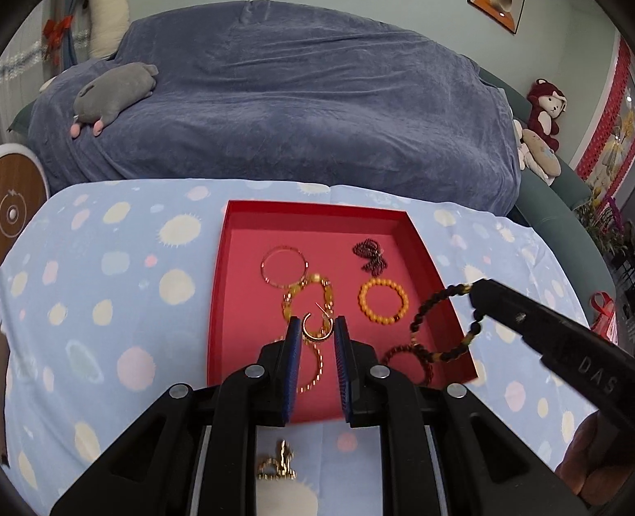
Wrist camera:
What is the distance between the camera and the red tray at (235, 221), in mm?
306 millimeters
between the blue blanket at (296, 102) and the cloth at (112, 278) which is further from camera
the blue blanket
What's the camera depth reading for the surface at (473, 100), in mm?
962 millimeters
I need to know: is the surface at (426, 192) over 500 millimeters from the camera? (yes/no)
yes
